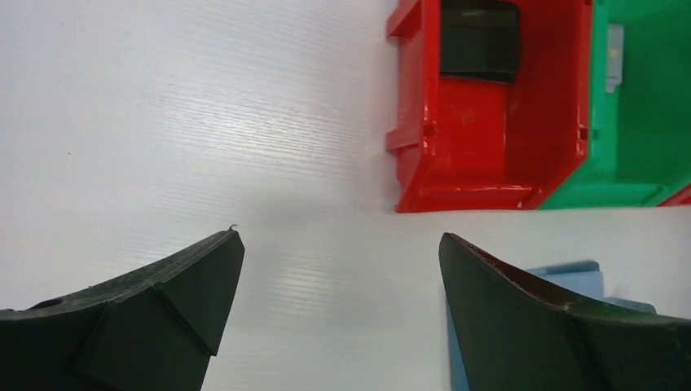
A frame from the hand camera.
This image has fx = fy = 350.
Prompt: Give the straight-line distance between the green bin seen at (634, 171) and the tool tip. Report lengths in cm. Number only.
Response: 31.7

